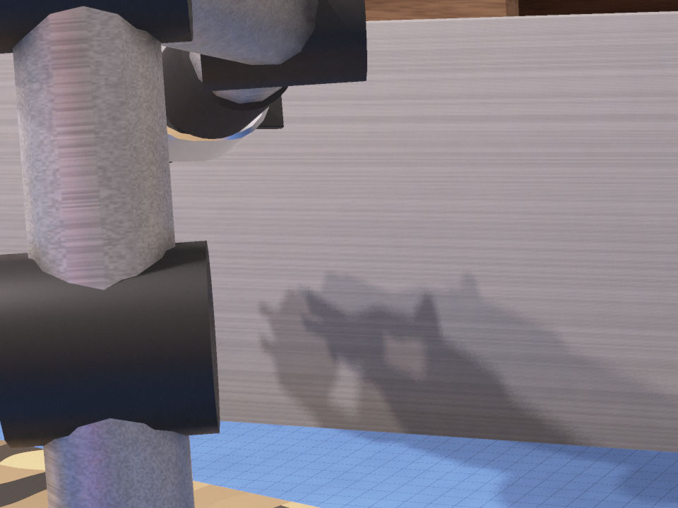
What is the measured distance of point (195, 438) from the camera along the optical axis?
1.257 metres

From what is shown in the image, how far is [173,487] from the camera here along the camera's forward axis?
29.15 inches

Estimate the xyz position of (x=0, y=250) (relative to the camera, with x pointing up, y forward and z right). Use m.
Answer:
(0.002, 1.419, -0.232)

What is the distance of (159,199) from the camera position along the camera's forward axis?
73.3 centimetres

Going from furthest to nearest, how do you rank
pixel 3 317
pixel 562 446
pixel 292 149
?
pixel 292 149, pixel 562 446, pixel 3 317

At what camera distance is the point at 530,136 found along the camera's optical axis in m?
1.227

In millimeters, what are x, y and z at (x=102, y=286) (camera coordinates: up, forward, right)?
(-11, 720, -82)

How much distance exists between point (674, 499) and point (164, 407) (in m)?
0.427

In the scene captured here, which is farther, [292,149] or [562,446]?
[292,149]

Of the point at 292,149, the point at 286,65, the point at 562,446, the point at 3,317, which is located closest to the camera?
the point at 3,317

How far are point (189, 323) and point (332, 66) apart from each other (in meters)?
0.257

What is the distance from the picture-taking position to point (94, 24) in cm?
71.6

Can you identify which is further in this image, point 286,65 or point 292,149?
point 292,149

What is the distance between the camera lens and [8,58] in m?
1.387

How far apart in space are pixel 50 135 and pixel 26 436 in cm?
10.6

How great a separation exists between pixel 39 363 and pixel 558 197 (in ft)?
1.861

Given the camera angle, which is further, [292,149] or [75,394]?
[292,149]

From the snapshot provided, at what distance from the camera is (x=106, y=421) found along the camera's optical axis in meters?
0.726

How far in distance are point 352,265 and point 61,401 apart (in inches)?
23.20

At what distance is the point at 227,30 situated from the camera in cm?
83.7

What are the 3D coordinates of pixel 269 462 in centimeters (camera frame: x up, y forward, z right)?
(-12.0, 119.3, -4.0)

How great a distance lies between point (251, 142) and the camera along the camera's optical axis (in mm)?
1314
